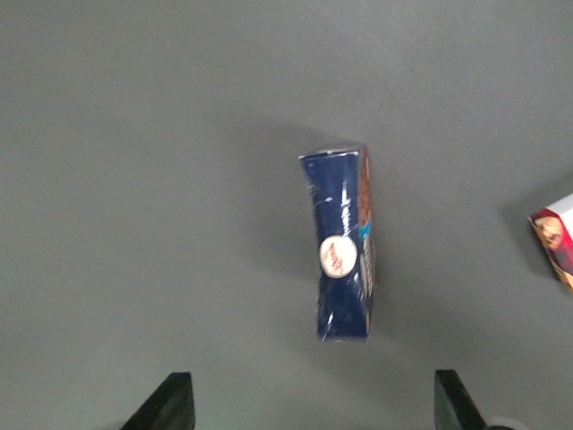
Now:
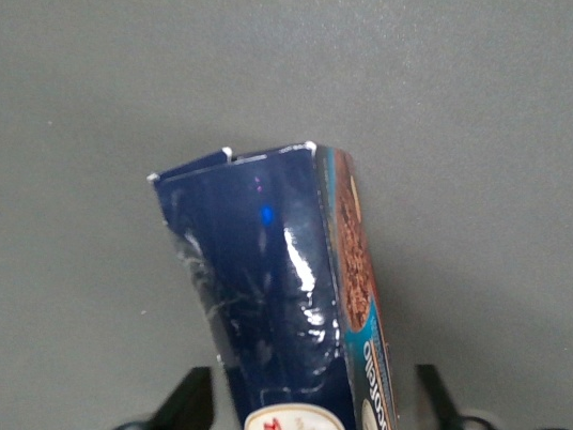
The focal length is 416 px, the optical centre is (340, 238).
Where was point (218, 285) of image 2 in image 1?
moved
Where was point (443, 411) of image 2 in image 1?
on the gripper
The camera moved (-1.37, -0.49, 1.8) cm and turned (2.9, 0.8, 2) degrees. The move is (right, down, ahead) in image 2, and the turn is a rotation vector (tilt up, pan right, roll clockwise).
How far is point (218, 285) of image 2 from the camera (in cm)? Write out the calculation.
In image 1: it moved, so can't triangulate
Depth by eye ~ 13.2 cm
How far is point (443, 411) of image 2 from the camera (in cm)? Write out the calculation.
In image 1: it moves with the camera, so can't triangulate
Depth by eye ~ 11.7 cm
